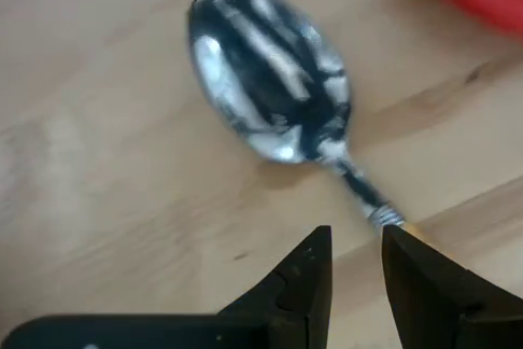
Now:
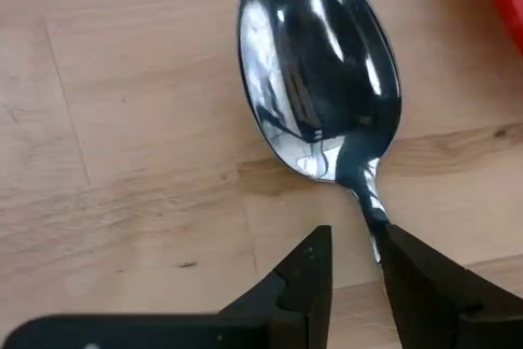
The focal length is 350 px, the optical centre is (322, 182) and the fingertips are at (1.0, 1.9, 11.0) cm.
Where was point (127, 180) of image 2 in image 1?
[178, 201]
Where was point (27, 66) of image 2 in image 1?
[77, 139]
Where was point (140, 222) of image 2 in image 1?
[196, 232]
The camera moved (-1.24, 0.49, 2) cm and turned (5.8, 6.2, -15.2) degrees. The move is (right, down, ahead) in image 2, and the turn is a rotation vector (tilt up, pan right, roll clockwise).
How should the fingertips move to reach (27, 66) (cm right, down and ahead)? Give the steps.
In image 1: (77, 139)
Lens distortion: small
With the camera's turn undone = (77, 139) rotated by (-5.8, -6.2, 15.2) degrees = (38, 100)
Shift in y = 100 - 66 = 34 px
Pixels from centre = 100 - 182 = -82 px
Depth = (focal length · move down - pixels from centre · move ahead) / shift = (350 · 0.49 - (-82) · 2) / 34 = (171.5 - (-164)) / 34 = 335.5 / 34 = 9.9 cm
Right of the camera ≈ -8.5 cm
Down from the camera ≈ -3.3 cm
From the fingertips = (right, down, depth) - fingertips = (-8.5, -3.3, 9.9) - (1.0, 1.9, 11.0) = (-9.5, -5.2, -1.1) cm
Between the fingers? no
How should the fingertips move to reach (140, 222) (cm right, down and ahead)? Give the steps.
In image 1: (196, 232)
Lens distortion: small
With the camera's turn undone = (196, 232) rotated by (-5.8, -6.2, 15.2) degrees = (135, 229)
Shift in y = 229 - 222 = 7 px, too small to triangulate
Depth by eye ≈ 11.3 cm
Right of the camera = (x - centre x) · depth / focal length = (140 - 322) · 11.3 / 350 = -5.9 cm
Down from the camera = (y - centre y) · depth / focal length = (222 - 182) · 11.3 / 350 = 1.3 cm
From the fingertips = (right, down, depth) - fingertips = (-5.9, 1.3, 11.3) - (1.0, 1.9, 11.0) = (-6.9, -0.6, 0.3) cm
Between the fingers? no
